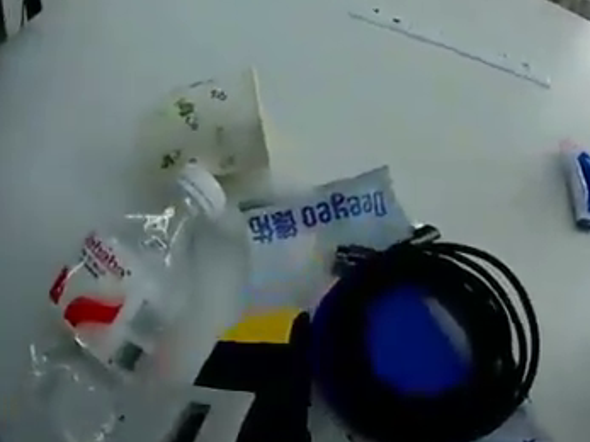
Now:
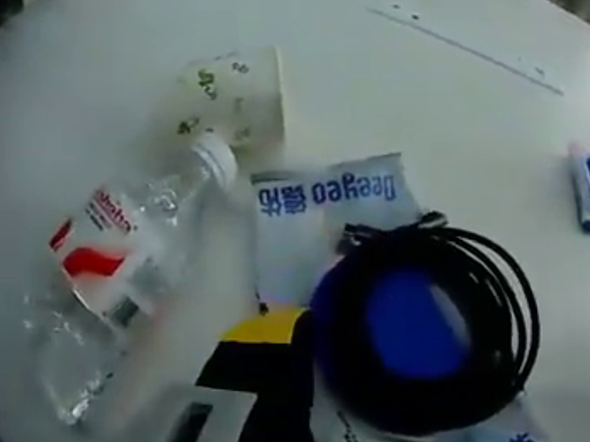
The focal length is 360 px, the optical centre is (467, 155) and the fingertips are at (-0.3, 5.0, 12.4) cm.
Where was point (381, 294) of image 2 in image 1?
[379, 313]
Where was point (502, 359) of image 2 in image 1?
[504, 367]
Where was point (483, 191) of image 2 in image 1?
[474, 197]
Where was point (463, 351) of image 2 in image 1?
[464, 363]
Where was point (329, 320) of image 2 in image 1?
[328, 343]
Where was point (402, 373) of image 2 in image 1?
[405, 390]
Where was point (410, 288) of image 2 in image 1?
[407, 304]
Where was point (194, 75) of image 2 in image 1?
[174, 106]
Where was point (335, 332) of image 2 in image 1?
[334, 354]
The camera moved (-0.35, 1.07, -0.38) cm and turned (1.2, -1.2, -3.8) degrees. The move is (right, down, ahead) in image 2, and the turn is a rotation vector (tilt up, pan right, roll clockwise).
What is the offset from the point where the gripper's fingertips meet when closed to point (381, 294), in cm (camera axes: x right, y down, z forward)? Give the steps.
Match in image 1: (379, 313)
Lens distortion: too large to triangulate
Depth: about 17.4 cm
Right of the camera: about -4.5 cm
Down from the camera: about 7.3 cm
From the fingertips = (right, down, depth) - fingertips = (-4.5, 7.3, 17.4) - (-0.3, 5.0, 12.4) = (-4.2, 2.3, 5.0) cm
Between the fingers? no
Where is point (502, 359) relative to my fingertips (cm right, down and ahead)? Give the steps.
Match in image 1: (504, 367)
Lens distortion: too large to triangulate
Depth: about 17.2 cm
Right of the camera: about 1.9 cm
Down from the camera: about 11.0 cm
From the fingertips = (right, down, depth) - fingertips = (1.9, 11.0, 17.2) - (-0.3, 5.0, 12.4) = (2.2, 6.0, 4.8) cm
Between the fingers? no
